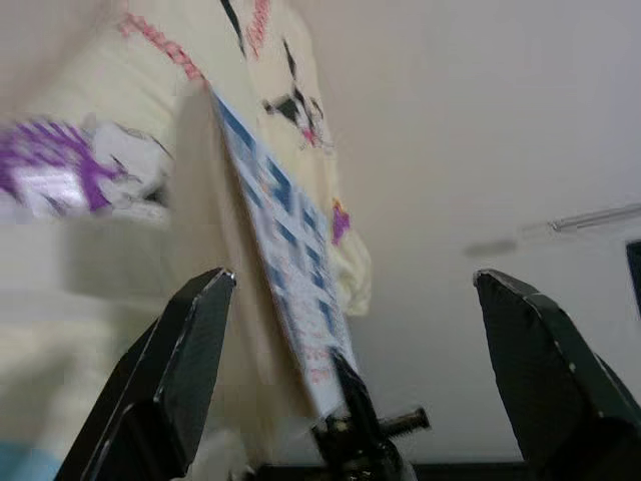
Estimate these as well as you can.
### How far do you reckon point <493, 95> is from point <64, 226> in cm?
86.8

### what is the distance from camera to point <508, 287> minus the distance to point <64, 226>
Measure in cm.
-14.8

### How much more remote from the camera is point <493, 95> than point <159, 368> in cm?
80.3

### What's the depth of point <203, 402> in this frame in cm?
8.6

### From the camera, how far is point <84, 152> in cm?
27.8

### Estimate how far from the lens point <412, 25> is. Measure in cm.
89.5

